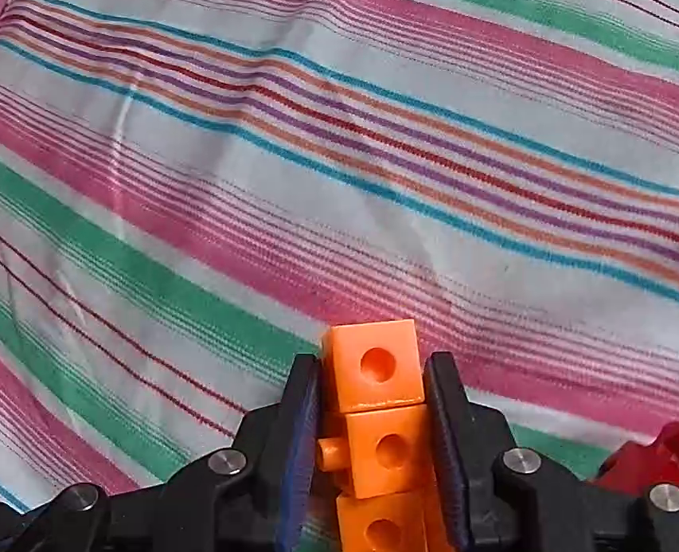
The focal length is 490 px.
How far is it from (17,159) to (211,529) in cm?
17.4

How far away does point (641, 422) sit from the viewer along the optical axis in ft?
0.351

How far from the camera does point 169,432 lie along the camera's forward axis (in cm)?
13.0

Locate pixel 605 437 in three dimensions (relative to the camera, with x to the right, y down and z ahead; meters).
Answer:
(0.068, 0.043, 0.109)

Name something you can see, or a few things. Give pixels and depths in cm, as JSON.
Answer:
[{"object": "striped cotton bedsheet", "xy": [462, 17], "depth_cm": 14.1}]

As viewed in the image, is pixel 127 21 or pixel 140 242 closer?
pixel 140 242

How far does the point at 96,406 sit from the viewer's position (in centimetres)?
13.6

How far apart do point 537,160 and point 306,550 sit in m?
0.125

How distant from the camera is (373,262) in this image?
5.14 inches

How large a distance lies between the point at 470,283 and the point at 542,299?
0.020m

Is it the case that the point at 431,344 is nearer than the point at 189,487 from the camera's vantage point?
No

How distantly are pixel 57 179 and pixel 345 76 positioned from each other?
0.366ft

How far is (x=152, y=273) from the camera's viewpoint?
142 mm

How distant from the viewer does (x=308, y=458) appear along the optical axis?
0.323 ft

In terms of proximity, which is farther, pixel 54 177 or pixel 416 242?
pixel 54 177

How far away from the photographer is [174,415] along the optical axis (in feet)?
0.431

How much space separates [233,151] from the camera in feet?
0.475

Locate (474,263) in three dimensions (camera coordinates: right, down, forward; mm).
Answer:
(36, -3, 125)
